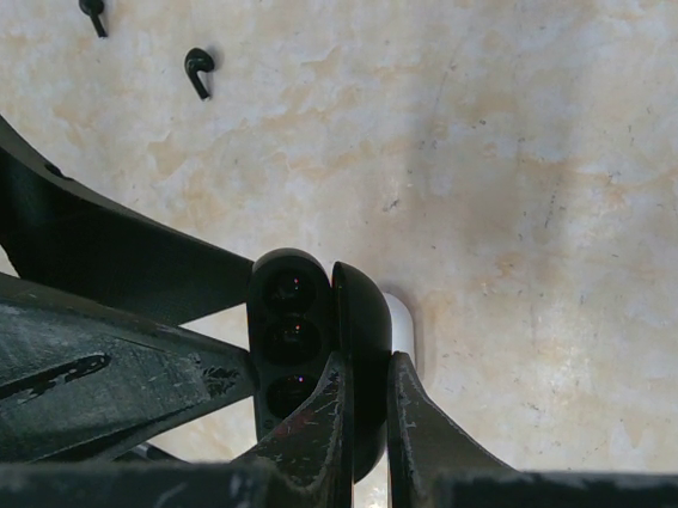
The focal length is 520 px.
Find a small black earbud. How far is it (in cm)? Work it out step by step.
Location: (197, 59)
Edges: (199, 48), (199, 96)
Size in pixels = 96 - 48 = 48 px
Physical size ≈ 2.9 cm
Depth = focal length · physical size / size in pixels = 520 · 2.9 / 48 = 31.4 cm
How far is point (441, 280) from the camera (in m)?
0.284
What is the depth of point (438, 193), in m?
0.277
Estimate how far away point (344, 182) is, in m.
0.304
